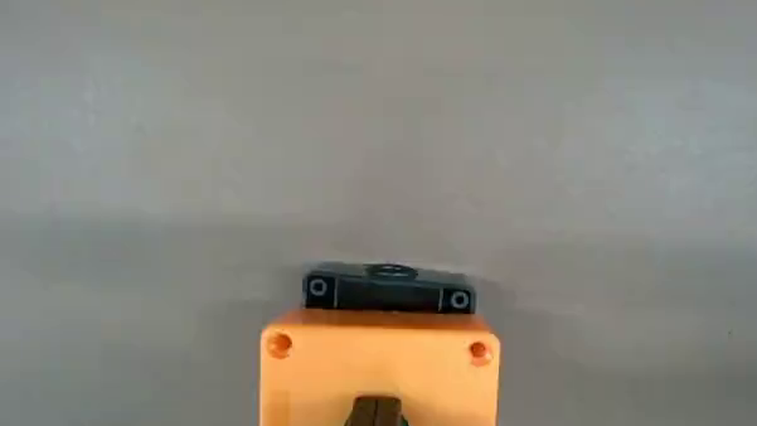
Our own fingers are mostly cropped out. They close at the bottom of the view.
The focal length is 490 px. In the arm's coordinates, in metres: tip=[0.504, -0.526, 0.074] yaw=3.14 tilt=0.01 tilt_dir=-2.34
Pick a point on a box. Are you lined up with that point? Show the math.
Box: at (378, 359)
Where the gripper would land: (389, 354)
Error right in the picture ≈ 0.000 m
Error up in the picture ≈ 0.018 m
Picture right, in the arm's axes = (cos(yaw), sin(yaw)) = (cos(3.14), sin(3.14)) = (-1.000, 0.002)
Picture up, in the arm's axes = (-sin(yaw), cos(yaw)) = (-0.002, -1.000)
Move = error right * picture right + error up * picture up = 0.000 * (-1.000, 0.002) + 0.018 * (-0.002, -1.000) = (0.000, -0.018) m
New position = tip + move = (0.504, -0.526) + (0.000, -0.018) = (0.504, -0.544) m
Distance to move = sqrt(0.000^2 + (-0.018)^2) = 0.018 m
Lined up (within 0.02 m)? 0.018 < 0.02, so yes
